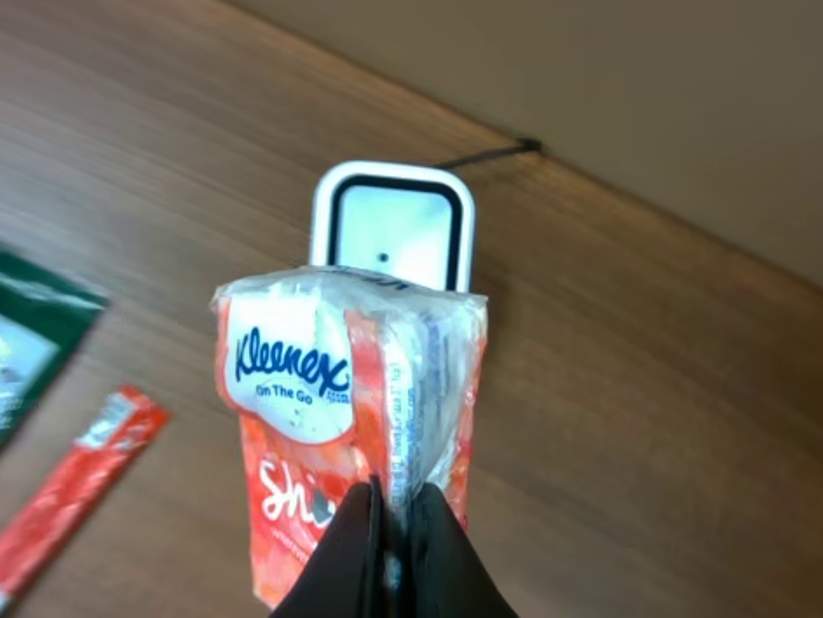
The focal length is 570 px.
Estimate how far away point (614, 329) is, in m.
0.405
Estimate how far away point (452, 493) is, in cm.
10.0
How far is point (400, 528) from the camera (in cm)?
8.2
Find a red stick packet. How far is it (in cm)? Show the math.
Position in the image: (108, 446)
Endpoints: (31, 501), (71, 535)
Size in pixels = √((71 − 31)² + (535 − 501)²) = 52 px
Real size ≈ 2.9 cm
Distance from the camera = focal length × real size / size in pixels = 570 × 2.9 / 52 = 31.8 cm
